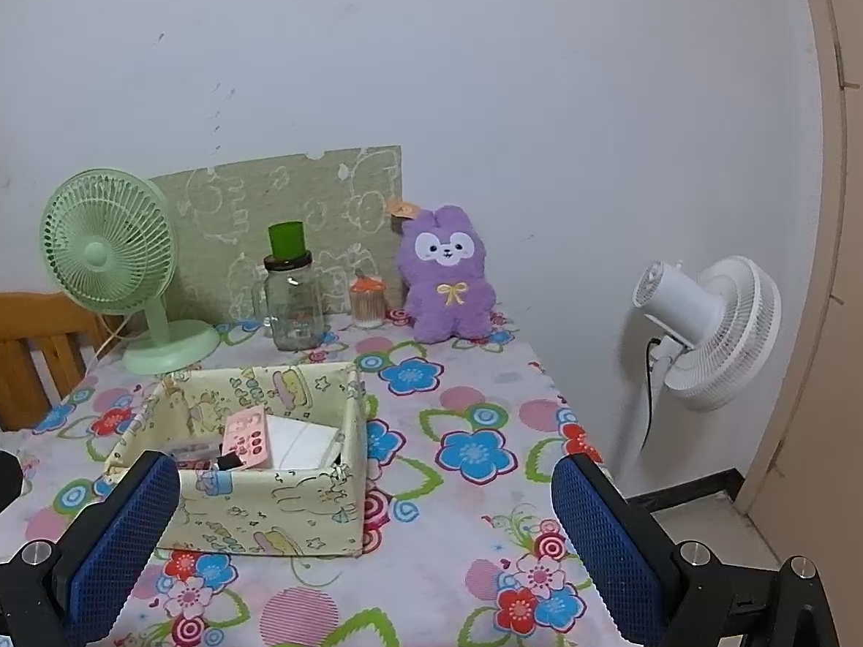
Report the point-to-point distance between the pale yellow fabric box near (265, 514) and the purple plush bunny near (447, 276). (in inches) 17.7 in
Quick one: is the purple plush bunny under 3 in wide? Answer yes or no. no
